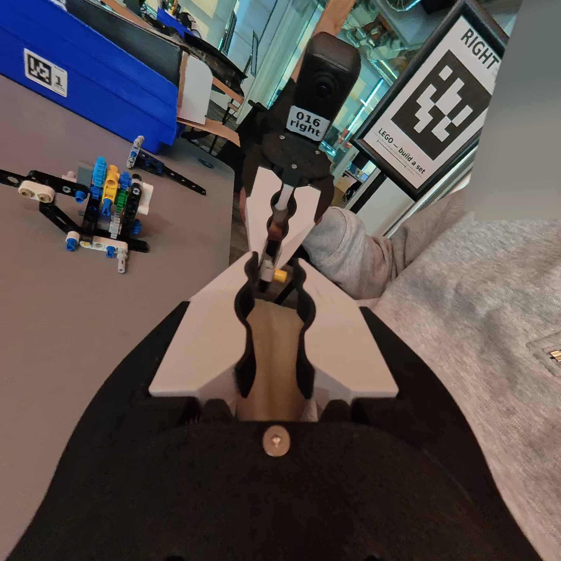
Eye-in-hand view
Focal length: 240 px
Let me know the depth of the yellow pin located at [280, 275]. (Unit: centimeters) 16.1 centimeters
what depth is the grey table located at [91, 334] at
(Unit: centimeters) 14.6 centimeters
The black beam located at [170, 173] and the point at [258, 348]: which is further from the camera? the black beam located at [170, 173]
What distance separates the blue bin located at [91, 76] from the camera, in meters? 0.298 meters
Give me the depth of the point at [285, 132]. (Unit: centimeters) 24.7 centimeters
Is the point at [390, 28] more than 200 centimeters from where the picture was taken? yes
